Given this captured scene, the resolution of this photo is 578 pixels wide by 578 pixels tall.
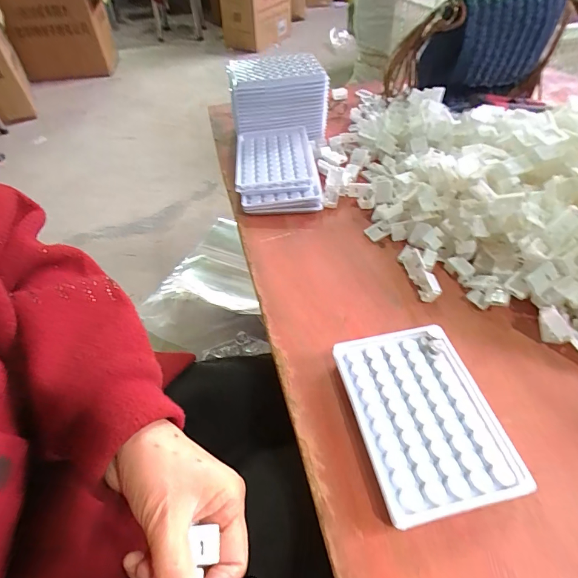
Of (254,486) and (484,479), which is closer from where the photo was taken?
(484,479)

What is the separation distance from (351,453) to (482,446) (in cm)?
8.9

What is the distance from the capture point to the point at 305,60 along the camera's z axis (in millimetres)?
515

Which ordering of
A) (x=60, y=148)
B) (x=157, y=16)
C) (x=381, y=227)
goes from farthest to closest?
(x=157, y=16) > (x=60, y=148) > (x=381, y=227)

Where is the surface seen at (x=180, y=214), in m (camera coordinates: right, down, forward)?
(-0.359, -0.247, 1.230)

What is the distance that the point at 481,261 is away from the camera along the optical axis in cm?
37.0

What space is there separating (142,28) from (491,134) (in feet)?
8.316

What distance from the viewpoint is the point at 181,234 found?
120.4 cm

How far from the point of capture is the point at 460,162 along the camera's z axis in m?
0.384

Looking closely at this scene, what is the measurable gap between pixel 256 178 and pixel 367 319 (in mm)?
229

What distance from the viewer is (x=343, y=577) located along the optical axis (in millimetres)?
218

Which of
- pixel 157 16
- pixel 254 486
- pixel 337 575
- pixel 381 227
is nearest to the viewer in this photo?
pixel 337 575

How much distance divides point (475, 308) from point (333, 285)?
0.435 feet

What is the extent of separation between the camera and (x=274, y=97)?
49.5cm

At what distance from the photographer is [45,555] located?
0.284 m

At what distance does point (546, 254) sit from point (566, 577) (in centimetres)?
23.3

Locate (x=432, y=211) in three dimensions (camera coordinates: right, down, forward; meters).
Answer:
(0.152, -0.083, 0.396)

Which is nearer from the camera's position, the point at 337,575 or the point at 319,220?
the point at 337,575

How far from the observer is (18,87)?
1560 millimetres

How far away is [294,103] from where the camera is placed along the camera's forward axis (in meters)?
0.504

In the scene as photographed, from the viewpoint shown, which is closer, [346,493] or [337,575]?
[337,575]

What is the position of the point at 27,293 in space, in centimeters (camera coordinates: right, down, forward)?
(-19.4, 0.3, 27.7)

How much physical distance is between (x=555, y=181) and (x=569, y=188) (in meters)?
0.014
